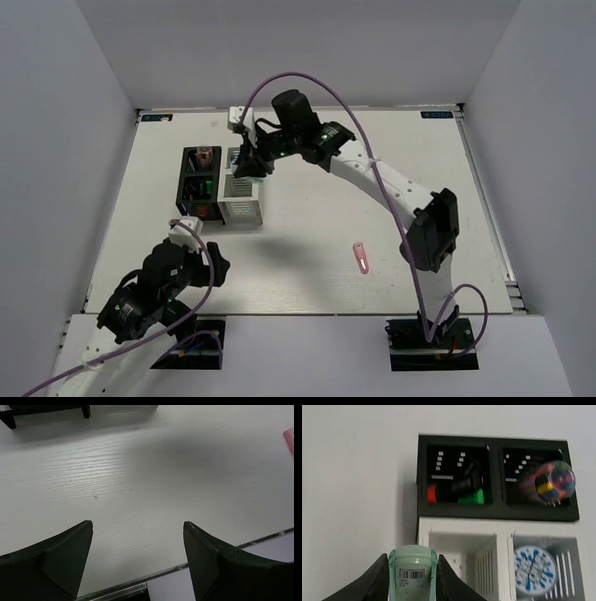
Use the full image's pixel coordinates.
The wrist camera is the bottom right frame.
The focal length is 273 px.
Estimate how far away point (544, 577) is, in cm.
32.2
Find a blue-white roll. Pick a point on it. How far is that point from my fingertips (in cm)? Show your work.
Where the fingertips would meet: at (413, 561), depth ~ 14.9 cm
Blue-white roll: at (537, 568), depth ~ 32.5 cm
Forward = object depth - fingertip depth = 32.5 - 14.9 = 17.6 cm
Right of the fingertips ~ 14.2 cm
Down from the fingertips ~ 2.9 cm
Straight-line distance = sqrt(forward**2 + right**2 + down**2) = sqrt(17.6**2 + 14.2**2 + 2.9**2) = 22.8 cm
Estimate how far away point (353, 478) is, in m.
0.451
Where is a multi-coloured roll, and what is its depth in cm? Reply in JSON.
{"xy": [550, 479], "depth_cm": 29.4}
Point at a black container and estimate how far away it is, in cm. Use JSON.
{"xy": [496, 475], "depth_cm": 31.9}
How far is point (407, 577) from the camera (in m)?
0.142
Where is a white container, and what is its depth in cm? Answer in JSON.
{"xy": [501, 526], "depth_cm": 30.2}
